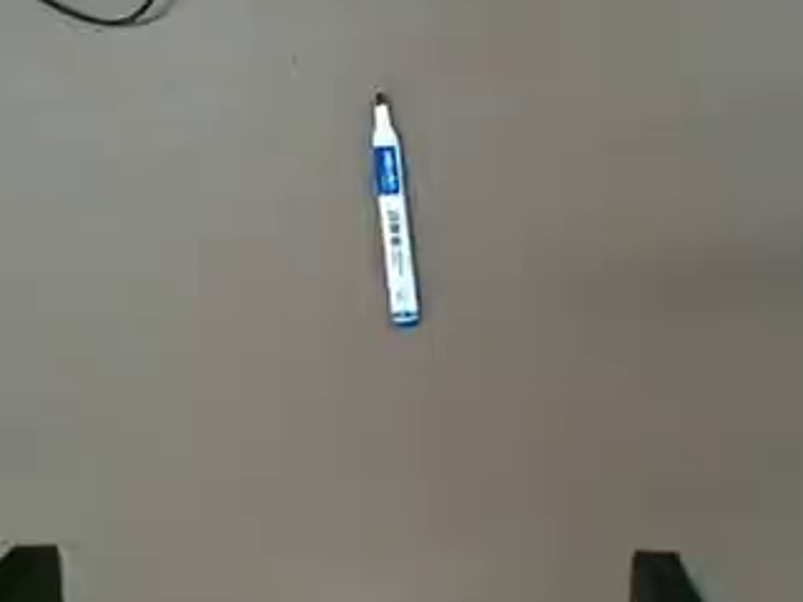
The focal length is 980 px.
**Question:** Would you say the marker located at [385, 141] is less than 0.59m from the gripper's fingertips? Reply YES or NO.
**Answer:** YES

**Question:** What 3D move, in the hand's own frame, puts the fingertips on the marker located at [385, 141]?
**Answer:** left: 0.009m; up: 0.061m; forward: 0.416m

